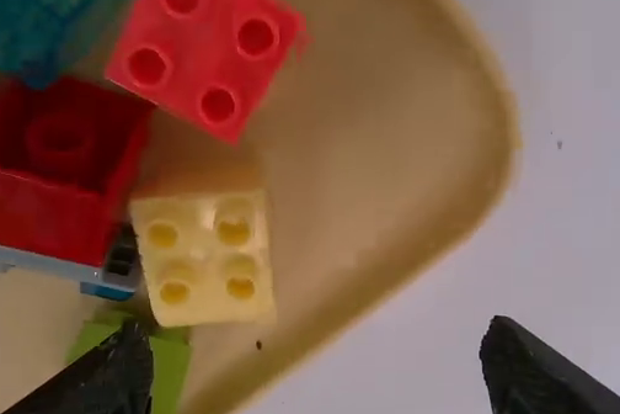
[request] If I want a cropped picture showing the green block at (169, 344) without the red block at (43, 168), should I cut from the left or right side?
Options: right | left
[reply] left
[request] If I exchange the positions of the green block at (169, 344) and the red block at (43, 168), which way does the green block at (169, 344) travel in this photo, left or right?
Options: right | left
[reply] left
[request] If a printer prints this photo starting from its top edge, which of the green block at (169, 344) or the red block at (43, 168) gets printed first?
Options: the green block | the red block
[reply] the red block
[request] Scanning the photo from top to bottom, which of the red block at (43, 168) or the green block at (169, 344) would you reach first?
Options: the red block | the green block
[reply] the red block
